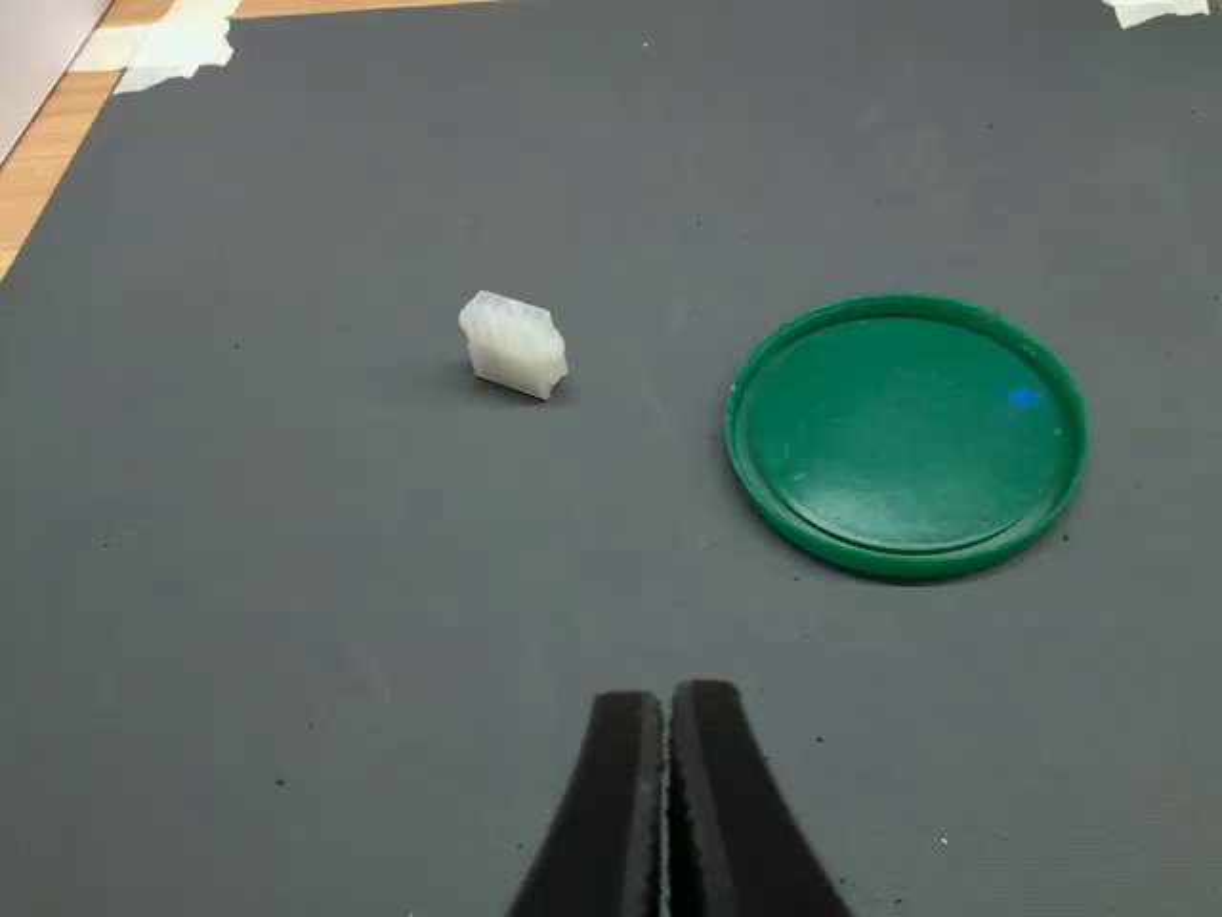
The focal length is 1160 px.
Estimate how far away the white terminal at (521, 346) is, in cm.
31.4
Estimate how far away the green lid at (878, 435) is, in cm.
27.5
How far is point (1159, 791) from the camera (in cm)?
22.6
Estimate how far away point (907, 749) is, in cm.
23.9
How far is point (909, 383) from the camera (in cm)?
29.5
